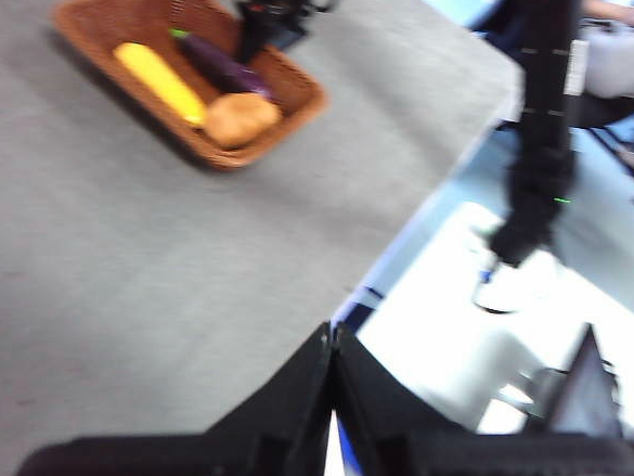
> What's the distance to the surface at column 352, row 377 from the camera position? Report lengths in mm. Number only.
97
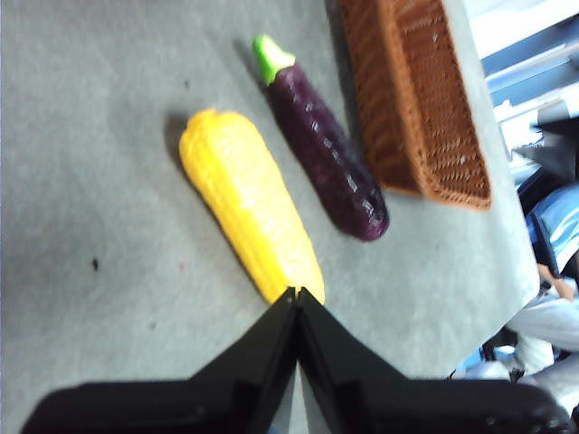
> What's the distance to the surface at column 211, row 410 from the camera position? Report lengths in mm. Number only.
52
